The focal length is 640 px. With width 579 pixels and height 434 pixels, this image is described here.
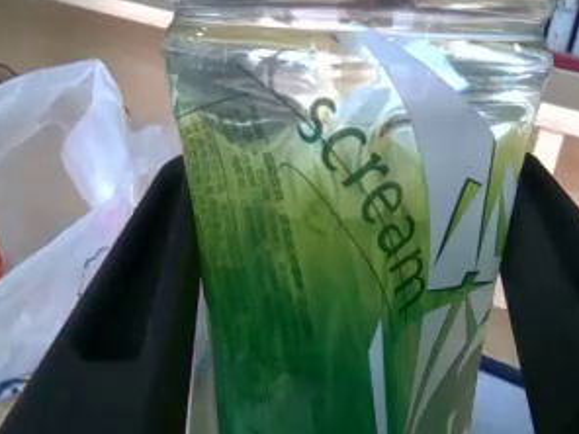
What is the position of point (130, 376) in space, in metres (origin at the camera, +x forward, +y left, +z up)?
(0.077, 0.019, -0.019)

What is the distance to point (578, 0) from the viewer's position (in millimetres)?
1853

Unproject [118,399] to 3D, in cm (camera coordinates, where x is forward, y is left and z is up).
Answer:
(7.4, 1.9, -2.1)

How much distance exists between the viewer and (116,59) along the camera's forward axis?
82.1cm

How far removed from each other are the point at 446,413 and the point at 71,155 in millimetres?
420

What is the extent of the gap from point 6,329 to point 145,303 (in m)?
0.325

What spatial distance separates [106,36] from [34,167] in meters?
0.335

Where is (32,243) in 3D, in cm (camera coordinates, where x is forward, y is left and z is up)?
(50.2, 19.9, -2.0)

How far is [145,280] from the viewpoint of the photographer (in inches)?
3.73

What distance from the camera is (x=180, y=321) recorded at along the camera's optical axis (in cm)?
9.2

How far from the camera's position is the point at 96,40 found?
822 mm

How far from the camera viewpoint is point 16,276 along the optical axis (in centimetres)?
38.1

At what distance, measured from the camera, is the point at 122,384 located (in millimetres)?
76

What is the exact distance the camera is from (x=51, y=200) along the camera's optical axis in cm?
51.8

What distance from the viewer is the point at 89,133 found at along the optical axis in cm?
47.4

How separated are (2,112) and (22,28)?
0.440 meters
